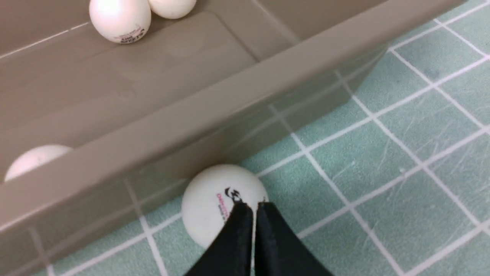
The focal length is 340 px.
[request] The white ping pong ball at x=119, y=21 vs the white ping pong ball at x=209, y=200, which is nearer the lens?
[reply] The white ping pong ball at x=209, y=200, it seems.
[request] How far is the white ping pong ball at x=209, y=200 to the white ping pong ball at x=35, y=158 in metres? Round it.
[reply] Best guess: 0.09 meters.
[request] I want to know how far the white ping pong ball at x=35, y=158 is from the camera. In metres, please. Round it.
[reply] Approximately 0.16 meters.
